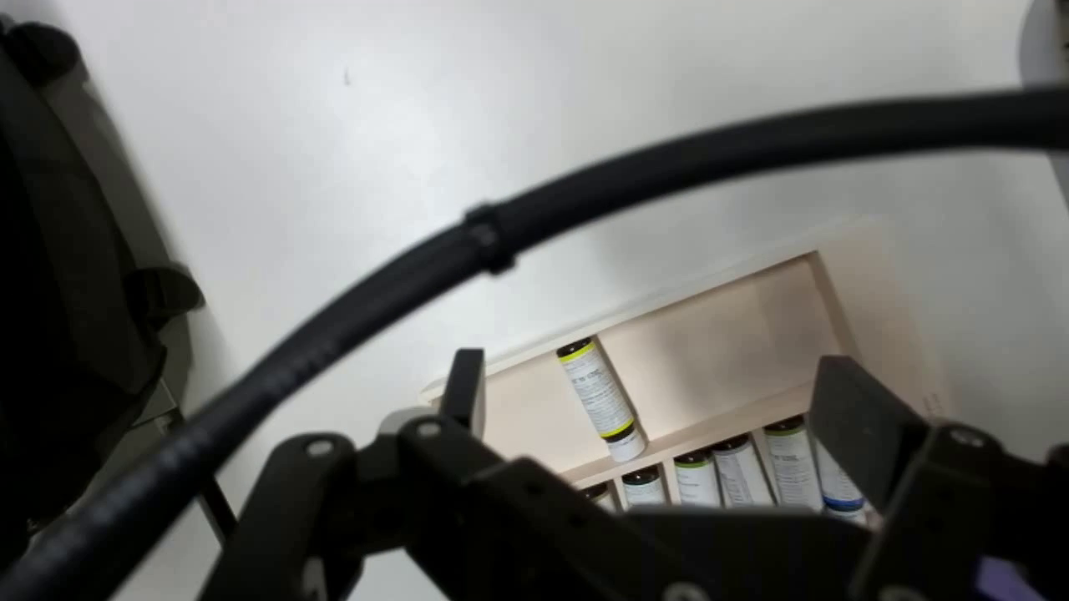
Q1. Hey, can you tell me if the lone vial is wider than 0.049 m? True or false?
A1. False

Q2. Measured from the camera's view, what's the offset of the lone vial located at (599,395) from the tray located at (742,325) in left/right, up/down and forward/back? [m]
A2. left 0.089 / down 0.042 / back 0.008

